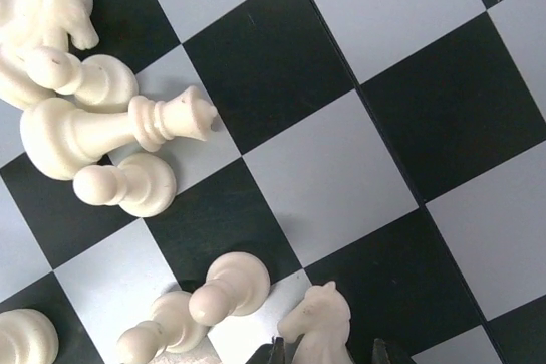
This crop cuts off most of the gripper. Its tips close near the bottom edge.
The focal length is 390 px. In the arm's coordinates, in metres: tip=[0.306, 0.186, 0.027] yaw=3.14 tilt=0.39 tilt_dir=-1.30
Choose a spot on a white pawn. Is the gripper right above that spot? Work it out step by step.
White pawn: at (142, 185)
Spot straight below the gripper: (328, 363)
Offset right in the picture ≈ -0.042 m
Offset up in the picture ≈ 0.044 m
Picture right, in the arm's axes = (cos(yaw), sin(yaw)) = (cos(3.14), sin(3.14)) = (-1.000, 0.002)
Picture up, in the arm's axes = (-sin(yaw), cos(yaw)) = (-0.002, -1.000)
Move = offset right × picture right + offset up × picture up = -0.042 × (-1.000, 0.002) + 0.044 × (-0.002, -1.000) = (0.042, -0.044) m
New position = tip + move = (0.306, 0.186) + (0.042, -0.044) = (0.348, 0.142) m
Distance to move = √(0.042² + (-0.044)²) = 0.061 m
Lined up (within 0.02 m)? 0.061 ≥ 0.02, so no
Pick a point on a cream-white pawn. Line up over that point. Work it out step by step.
Cream-white pawn: at (27, 333)
Spot straight below the gripper: (328, 363)
Offset right in the picture ≈ -0.079 m
Offset up in the picture ≈ 0.006 m
Picture right, in the arm's axes = (cos(yaw), sin(yaw)) = (cos(3.14), sin(3.14)) = (-1.000, 0.002)
Picture up, in the arm's axes = (-sin(yaw), cos(yaw)) = (-0.002, -1.000)
Move = offset right × picture right + offset up × picture up = -0.079 × (-1.000, 0.002) + 0.006 × (-0.002, -1.000) = (0.079, -0.006) m
New position = tip + move = (0.306, 0.186) + (0.079, -0.006) = (0.385, 0.180) m
Distance to move = √(0.079² + (-0.006)²) = 0.079 m
Lined up already (within 0.02 m)? 0.079 ≥ 0.02, so no
